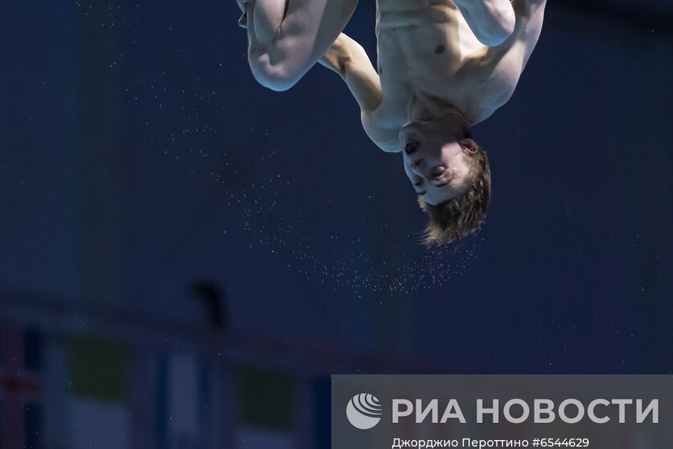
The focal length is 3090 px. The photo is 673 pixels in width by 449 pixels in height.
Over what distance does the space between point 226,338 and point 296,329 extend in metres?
0.54

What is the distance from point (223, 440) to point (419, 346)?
1342mm

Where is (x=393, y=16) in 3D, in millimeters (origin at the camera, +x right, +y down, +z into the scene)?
(158, -578, 8594)

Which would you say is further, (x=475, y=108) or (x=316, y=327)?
(x=316, y=327)

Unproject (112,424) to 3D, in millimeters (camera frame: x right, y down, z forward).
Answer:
(-1029, 916, 14210)

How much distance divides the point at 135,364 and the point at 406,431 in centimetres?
137

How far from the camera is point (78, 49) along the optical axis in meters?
15.1

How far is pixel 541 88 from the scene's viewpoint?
16399 mm

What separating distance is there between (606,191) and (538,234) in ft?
1.42

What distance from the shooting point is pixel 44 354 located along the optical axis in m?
14.1

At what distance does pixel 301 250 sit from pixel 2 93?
5.55ft

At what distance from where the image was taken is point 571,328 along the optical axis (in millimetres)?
15661

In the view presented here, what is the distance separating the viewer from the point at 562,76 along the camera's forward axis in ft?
53.9

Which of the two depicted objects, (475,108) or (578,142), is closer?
(475,108)

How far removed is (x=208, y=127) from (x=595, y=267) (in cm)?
221

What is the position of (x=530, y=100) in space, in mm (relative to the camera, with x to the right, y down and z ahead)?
(1025, -651, 16306)

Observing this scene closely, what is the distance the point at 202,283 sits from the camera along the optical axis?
591 inches

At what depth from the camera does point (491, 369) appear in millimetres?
15163

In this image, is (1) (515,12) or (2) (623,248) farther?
(2) (623,248)

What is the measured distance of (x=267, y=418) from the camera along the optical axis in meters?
14.6

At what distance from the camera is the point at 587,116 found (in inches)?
644
